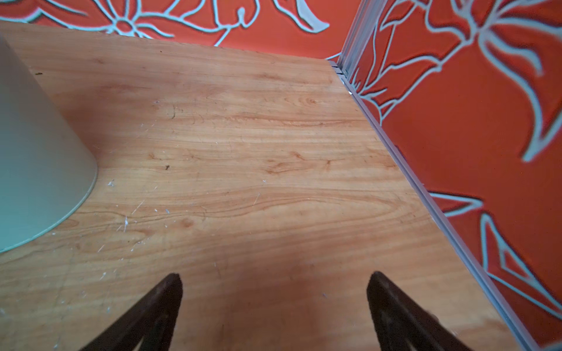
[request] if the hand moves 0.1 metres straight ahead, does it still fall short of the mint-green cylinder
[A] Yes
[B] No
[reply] B
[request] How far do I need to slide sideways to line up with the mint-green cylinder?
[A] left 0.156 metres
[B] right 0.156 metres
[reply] A
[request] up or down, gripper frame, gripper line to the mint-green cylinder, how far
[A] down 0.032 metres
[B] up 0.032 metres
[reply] B
